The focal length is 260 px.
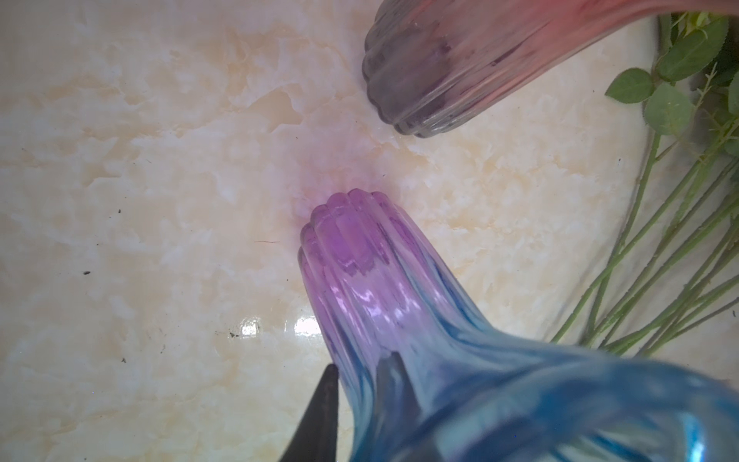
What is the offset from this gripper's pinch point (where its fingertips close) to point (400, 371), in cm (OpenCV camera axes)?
(1.5, -0.5, -0.3)

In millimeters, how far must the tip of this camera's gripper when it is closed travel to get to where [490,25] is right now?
143

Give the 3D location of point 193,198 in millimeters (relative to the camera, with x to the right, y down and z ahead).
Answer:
(-142, -26, 221)

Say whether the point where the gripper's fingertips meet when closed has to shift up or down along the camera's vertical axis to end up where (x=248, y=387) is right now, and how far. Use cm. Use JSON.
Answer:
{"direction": "down", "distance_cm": 10.2}

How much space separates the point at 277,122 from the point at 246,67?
44 mm

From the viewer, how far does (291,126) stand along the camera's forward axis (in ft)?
0.73

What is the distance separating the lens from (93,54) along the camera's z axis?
0.19 m

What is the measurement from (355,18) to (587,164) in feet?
0.94

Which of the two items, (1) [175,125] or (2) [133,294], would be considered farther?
(2) [133,294]

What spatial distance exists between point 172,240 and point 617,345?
1.772 feet

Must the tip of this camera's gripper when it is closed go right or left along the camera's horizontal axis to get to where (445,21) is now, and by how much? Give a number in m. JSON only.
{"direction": "right", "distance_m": 0.041}

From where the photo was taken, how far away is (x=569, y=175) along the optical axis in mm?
287

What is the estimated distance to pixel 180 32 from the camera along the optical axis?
19.4 cm

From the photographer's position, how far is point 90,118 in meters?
0.20

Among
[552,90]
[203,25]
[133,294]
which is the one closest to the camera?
[203,25]

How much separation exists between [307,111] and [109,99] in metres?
0.15

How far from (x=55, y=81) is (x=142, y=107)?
0.181ft

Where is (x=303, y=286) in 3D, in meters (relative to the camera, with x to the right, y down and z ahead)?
(-0.056, 0.052, 0.257)

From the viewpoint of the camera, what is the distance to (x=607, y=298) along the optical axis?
0.34 m

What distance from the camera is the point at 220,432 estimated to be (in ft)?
0.91

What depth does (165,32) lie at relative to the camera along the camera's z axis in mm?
192

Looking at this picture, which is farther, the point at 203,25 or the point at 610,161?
the point at 610,161

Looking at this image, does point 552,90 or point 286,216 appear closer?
point 286,216

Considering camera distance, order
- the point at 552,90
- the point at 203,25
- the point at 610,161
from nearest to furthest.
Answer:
the point at 203,25, the point at 552,90, the point at 610,161

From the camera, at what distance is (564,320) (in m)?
0.34

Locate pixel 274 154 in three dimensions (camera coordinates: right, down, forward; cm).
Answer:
(-7.4, -6.2, 22.5)

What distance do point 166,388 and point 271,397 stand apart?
10.1 cm
